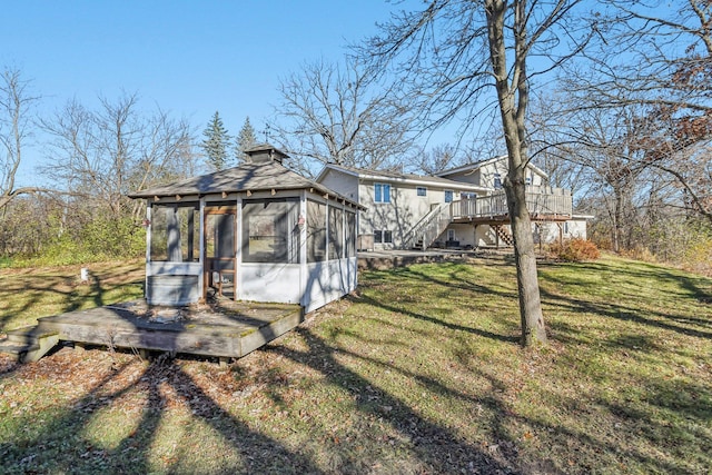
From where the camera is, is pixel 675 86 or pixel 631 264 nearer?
pixel 675 86

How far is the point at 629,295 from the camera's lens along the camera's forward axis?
8.24m

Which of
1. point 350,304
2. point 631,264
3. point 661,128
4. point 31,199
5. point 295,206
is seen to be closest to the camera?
point 661,128

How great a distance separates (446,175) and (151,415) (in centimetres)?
2150

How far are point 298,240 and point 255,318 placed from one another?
1.74 meters

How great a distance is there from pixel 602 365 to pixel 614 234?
1904 centimetres

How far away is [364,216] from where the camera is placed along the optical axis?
18.2 meters

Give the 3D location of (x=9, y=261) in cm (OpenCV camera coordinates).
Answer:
(-1410, 100, 1410)

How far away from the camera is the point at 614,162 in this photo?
4.66 metres

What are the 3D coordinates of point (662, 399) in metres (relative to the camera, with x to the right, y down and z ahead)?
(3.38, 1.79, 3.82)

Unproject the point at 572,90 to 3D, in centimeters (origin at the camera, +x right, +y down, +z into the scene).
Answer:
(324, -220, 518)

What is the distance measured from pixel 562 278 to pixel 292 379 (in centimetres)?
894

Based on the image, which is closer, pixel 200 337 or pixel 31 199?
pixel 200 337

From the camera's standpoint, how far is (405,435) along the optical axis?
3330 millimetres

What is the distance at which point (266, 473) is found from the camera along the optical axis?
282cm

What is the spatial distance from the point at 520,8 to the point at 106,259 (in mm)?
17182

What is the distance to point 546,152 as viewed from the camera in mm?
4758

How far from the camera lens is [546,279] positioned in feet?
33.1

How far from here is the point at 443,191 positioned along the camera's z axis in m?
20.5

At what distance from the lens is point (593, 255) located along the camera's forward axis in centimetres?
1374

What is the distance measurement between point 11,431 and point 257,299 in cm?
388

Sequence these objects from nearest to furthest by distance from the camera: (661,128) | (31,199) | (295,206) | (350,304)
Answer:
(661,128), (295,206), (350,304), (31,199)
